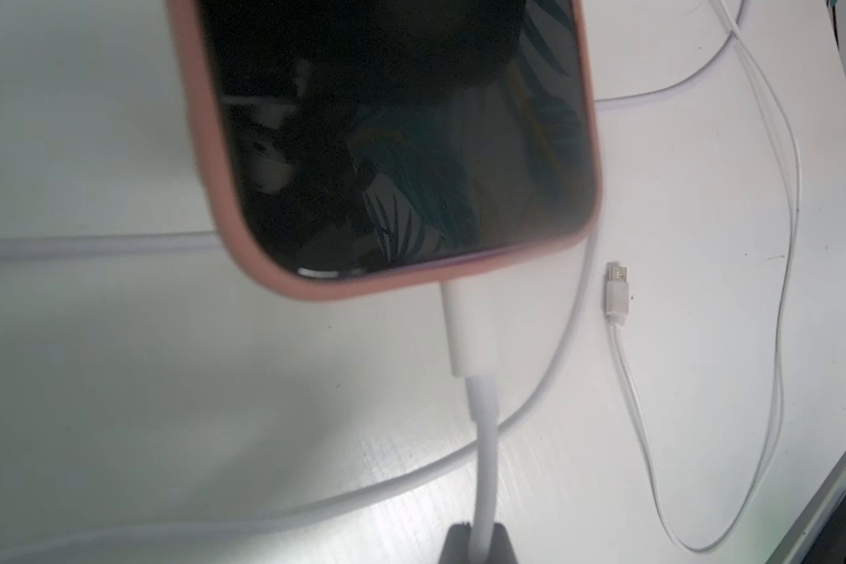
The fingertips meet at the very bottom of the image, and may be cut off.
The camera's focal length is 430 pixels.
### in gripper-cam coordinates, is the pink-cased phone @ (187,31) an up move or a down move?
up

### Measure the sideways offset of the pink-cased phone @ (187,31) from the jaws. (in m)
0.038 m left

### How far away does the pink-cased phone @ (187,31) sit from the point where this was shot? (in m)
0.057 m

